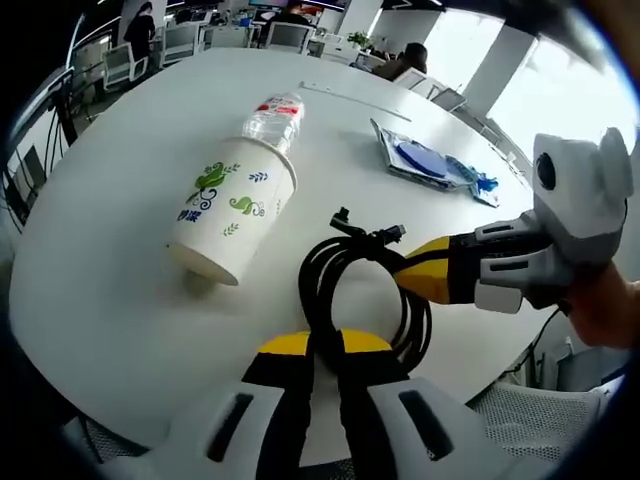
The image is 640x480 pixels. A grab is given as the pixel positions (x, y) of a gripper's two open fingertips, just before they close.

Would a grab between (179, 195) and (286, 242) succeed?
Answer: Yes

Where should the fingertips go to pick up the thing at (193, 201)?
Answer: [[182, 196], [286, 233]]

